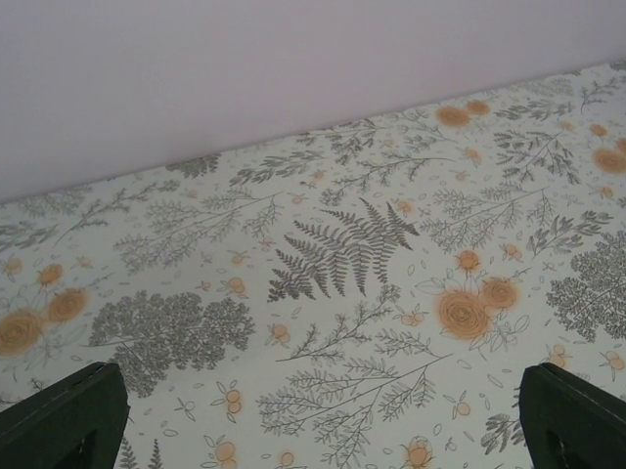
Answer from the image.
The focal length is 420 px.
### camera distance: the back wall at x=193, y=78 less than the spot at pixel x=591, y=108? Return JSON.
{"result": true}

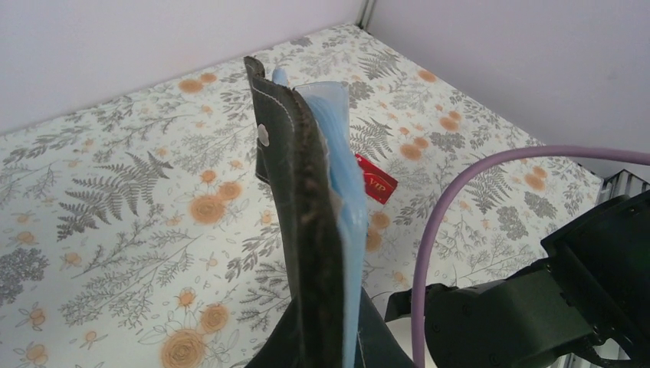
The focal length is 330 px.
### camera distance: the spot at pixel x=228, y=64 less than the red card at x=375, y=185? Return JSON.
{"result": false}

